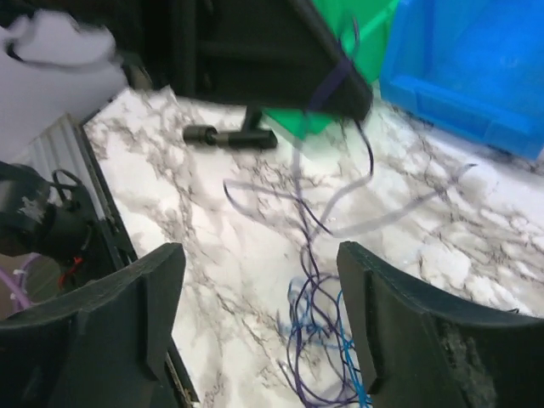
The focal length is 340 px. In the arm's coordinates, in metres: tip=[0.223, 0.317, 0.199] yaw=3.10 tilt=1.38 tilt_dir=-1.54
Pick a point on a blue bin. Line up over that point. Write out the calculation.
Blue bin: pixel (463, 67)
Spot straight below the gripper: (337, 317)
Offset right in the image ≈ 0.166 m
Offset up in the image ≈ 0.246 m
Image right, in the arm's axes = (cos(yaw), sin(yaw)) = (cos(3.10), sin(3.10)) = (-0.999, 0.042)
Image up, in the arm's axes = (-sin(yaw), cos(yaw)) = (-0.042, -0.999)
Move = offset right × image right + offset up × image up = 0.166 × (-0.999, 0.042) + 0.246 × (-0.042, -0.999) = (-0.176, -0.239) m
Goal = tip + move = (0.223, 0.317) + (-0.176, -0.239) = (0.047, 0.078) m
Distance to move = √((-0.176)² + (-0.239)²) = 0.297 m
Lined up already (within 0.02 m)? 0.297 ≥ 0.02, so no
